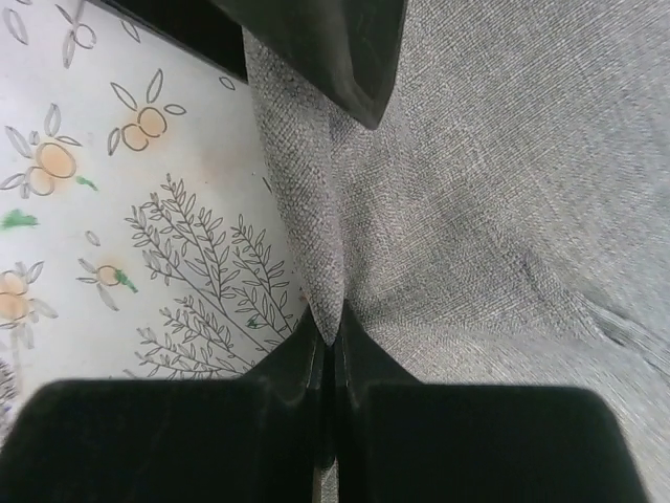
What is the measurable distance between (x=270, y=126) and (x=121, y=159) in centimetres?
6.1

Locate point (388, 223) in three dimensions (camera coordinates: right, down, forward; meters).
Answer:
(0.018, -0.011, 0.141)

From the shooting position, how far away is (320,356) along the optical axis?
9.3 cm

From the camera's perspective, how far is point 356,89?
0.270 ft

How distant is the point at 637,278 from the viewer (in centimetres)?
14.4

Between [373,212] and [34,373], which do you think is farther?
[34,373]

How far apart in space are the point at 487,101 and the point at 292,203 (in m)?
0.07

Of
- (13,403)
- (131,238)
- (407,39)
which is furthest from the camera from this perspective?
(13,403)

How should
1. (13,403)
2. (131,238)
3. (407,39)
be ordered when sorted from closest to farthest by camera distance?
(407,39) → (131,238) → (13,403)

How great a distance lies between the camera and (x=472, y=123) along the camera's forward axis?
13.2 centimetres

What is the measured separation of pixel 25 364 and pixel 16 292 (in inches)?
1.22

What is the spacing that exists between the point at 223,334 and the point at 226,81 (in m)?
0.09

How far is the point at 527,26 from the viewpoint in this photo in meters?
0.12

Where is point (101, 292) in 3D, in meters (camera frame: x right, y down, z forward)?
(-0.088, 0.014, 0.154)

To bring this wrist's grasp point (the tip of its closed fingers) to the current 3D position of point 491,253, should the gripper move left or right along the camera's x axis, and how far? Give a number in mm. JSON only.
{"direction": "right", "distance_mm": 55}

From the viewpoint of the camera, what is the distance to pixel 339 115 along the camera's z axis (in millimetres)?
129

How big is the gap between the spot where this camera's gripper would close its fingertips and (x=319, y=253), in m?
0.04

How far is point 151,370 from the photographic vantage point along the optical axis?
0.536 ft

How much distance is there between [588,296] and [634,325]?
0.072 ft

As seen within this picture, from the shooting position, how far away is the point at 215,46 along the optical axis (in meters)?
0.10

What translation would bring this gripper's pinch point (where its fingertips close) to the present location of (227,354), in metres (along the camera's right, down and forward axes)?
(-0.041, 0.019, 0.012)

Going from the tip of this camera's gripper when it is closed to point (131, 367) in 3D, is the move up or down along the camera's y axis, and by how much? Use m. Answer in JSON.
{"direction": "down", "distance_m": 0.025}

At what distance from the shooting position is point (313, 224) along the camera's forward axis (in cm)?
11.9

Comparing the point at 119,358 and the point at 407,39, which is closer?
the point at 407,39

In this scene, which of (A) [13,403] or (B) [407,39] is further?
(A) [13,403]

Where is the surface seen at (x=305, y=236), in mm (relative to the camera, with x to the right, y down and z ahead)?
(-9, -6, 119)

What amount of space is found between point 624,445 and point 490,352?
129mm
